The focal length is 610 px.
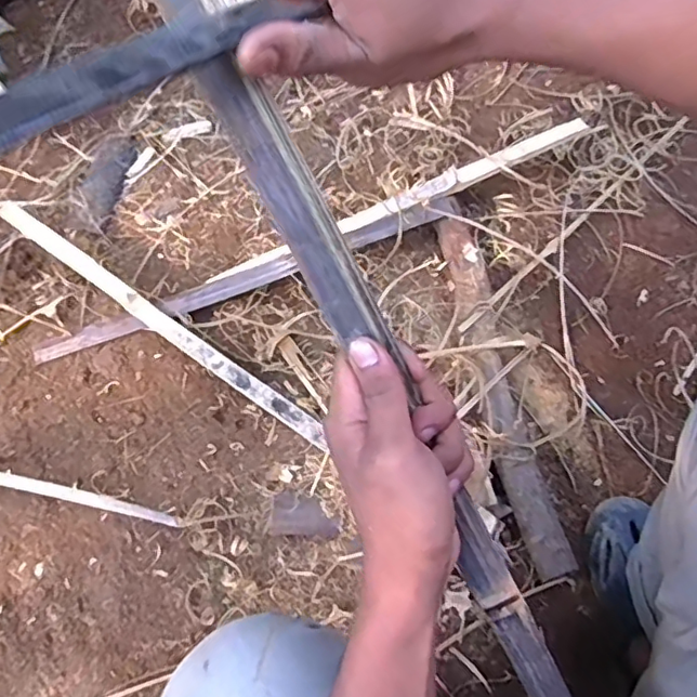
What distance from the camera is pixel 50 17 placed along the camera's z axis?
3.890 ft

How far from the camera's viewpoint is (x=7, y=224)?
3.138 feet

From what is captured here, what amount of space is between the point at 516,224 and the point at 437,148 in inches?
7.69

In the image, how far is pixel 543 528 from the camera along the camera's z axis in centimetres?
71.0

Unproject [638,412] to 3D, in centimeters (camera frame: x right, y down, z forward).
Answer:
(39.4, 8.8, 82.9)

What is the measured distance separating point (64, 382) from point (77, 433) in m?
0.081

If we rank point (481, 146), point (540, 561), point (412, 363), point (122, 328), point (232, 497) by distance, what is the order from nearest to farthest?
point (412, 363) < point (540, 561) < point (232, 497) < point (122, 328) < point (481, 146)

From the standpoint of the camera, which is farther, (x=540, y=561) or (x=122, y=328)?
(x=122, y=328)

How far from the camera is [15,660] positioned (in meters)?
0.705

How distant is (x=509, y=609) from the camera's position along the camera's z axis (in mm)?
360

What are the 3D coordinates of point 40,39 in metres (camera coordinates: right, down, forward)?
(-0.591, -0.593, 1.167)

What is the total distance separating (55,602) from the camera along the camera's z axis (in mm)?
739

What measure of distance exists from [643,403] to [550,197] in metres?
0.357

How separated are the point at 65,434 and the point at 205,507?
0.222m

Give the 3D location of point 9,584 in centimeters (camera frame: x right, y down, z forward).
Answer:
(-41.6, 29.0, 74.6)

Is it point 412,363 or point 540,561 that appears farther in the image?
point 540,561

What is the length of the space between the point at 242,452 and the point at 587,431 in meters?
0.459

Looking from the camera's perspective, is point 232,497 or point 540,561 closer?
point 540,561

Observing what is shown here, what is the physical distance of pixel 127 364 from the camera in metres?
0.866

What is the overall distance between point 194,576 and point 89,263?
47.4cm

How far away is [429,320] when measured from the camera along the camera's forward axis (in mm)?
878

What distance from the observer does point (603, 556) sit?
71.5cm

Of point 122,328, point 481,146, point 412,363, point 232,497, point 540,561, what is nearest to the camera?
point 412,363
